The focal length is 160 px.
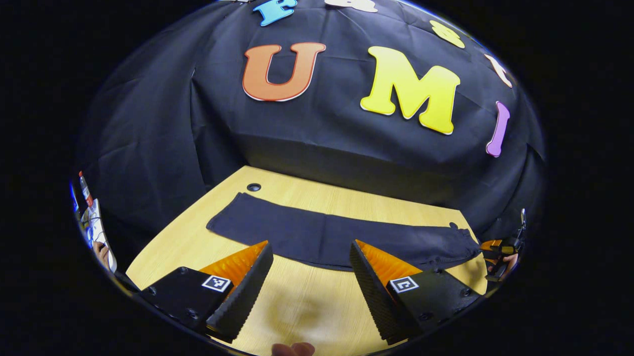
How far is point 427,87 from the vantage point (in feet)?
1.100

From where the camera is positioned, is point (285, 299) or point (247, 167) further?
point (247, 167)

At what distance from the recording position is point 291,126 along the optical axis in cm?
51.6

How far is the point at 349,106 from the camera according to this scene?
43.6cm

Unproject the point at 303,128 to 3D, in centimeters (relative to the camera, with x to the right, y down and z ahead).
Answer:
(-4.3, -18.8, 51.3)

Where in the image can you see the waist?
[460, 243]

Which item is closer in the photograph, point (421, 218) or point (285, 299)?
point (285, 299)

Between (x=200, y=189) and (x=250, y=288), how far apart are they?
0.816 m

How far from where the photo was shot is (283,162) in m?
0.618

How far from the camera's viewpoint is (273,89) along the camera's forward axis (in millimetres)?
463

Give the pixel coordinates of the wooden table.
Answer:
(297,308)

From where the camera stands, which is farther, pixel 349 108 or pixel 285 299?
pixel 349 108

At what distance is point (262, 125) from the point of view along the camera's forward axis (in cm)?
53.3

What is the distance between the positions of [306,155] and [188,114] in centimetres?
58.9

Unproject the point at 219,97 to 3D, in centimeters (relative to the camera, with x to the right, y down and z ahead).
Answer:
(-39.3, -37.4, 48.6)

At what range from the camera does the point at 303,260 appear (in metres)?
0.320

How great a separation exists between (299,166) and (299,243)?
0.342 m

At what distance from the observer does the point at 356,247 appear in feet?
0.429

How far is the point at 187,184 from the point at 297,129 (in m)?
0.621
